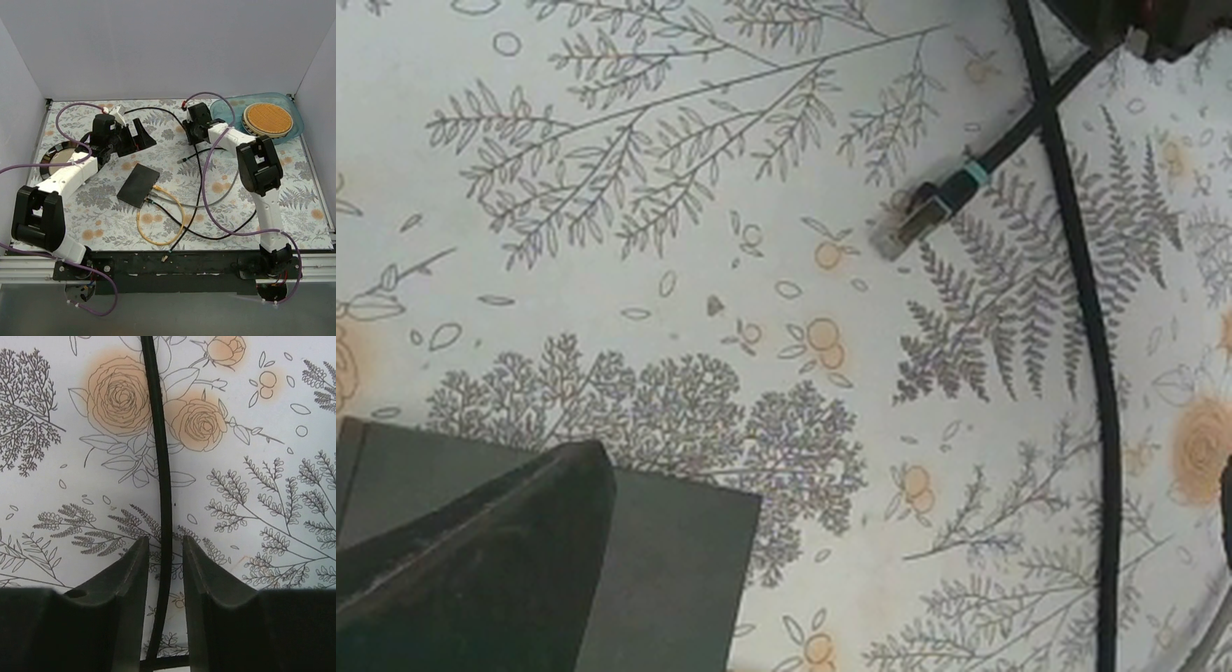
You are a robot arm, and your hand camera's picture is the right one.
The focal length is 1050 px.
From where the picture was taken, the loose plug at [904, 220] is about 34 centimetres away.
From the look of it, the spot at pixel [532, 97] is 28 centimetres from the camera.
A straight line from the spot at pixel [484, 352] to the loose plug at [904, 220] would be 14 centimetres long.
In this photo, of the spot at pixel [904, 148] and the spot at pixel [487, 156], the more distant one is the spot at pixel [904, 148].
Looking at the spot at pixel [484, 352] and the spot at pixel [458, 646], the one further back is the spot at pixel [484, 352].
The distance from the camera to the spot at pixel [963, 253] is 35 centimetres.
